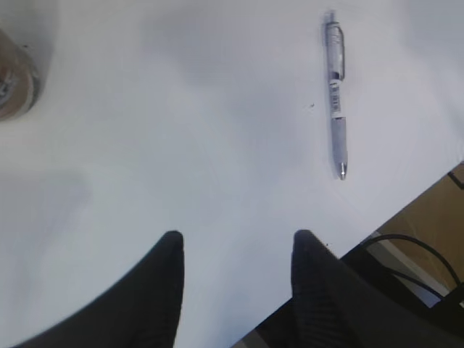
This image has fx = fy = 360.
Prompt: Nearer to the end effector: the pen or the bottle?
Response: the bottle

